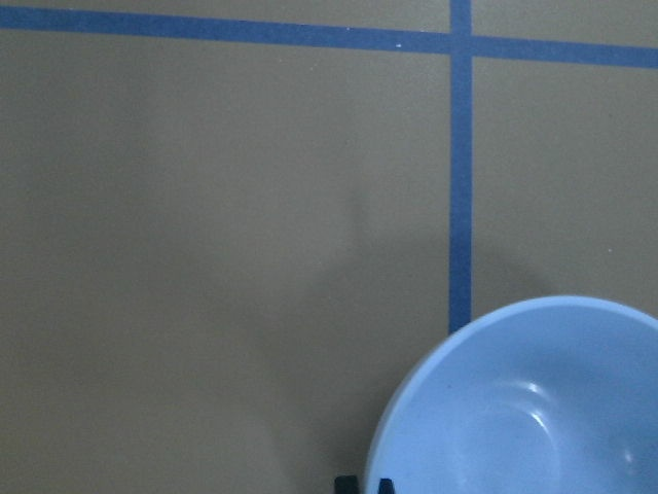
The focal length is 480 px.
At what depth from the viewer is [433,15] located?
0.214m

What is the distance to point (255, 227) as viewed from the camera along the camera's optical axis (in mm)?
201

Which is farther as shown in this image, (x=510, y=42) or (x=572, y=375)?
(x=510, y=42)

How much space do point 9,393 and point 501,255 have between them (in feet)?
0.688

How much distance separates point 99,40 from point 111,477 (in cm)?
18.0

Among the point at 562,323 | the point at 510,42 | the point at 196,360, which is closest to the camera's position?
the point at 562,323

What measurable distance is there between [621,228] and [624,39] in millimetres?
89

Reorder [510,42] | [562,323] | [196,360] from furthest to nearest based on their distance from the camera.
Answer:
[510,42], [196,360], [562,323]

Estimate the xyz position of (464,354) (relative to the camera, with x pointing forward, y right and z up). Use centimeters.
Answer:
(18.2, 5.1, -4.0)

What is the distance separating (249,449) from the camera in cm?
19.4

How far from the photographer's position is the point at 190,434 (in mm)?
193

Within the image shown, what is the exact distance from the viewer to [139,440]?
0.627 ft

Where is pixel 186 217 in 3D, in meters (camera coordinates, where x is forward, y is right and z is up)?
(0.199, -0.059, 0.013)

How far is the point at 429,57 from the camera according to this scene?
0.212m

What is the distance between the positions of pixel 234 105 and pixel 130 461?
152 millimetres

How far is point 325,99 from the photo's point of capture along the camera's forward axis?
0.679ft

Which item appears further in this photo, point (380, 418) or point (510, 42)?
point (510, 42)

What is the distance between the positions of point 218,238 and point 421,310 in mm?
91

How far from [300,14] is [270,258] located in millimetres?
108

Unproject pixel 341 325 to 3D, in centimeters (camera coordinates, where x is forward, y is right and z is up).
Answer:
(20.0, 0.5, -3.2)

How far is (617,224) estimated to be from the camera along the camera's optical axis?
0.700ft

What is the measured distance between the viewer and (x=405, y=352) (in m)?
0.202

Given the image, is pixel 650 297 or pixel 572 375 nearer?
pixel 572 375
